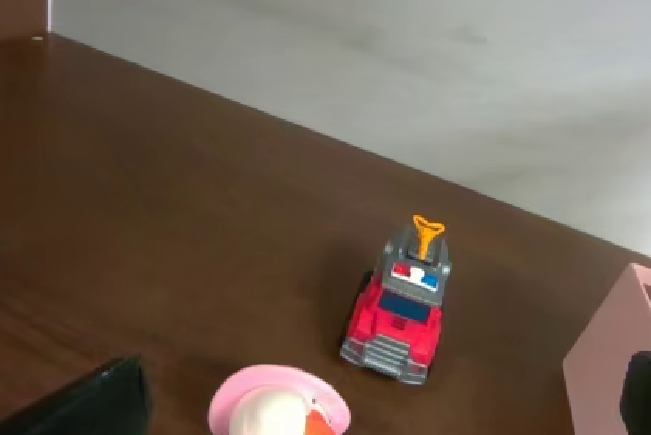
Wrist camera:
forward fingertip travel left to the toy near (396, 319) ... 17.8 centimetres
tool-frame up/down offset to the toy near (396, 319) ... 13.0 centimetres down
